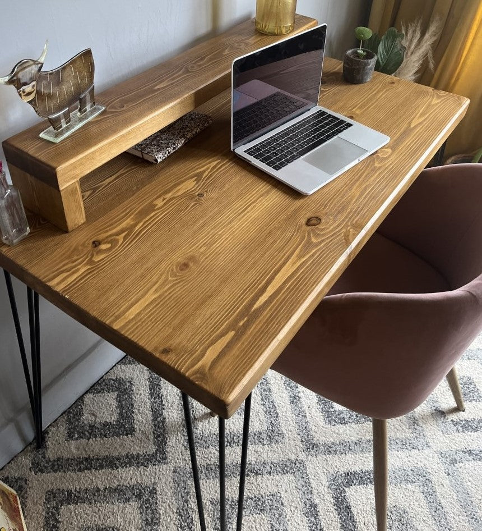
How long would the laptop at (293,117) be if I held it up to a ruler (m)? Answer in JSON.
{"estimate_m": 0.35}
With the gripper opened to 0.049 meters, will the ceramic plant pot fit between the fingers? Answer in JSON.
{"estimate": false}
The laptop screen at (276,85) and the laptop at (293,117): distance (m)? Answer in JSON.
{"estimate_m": 0.14}
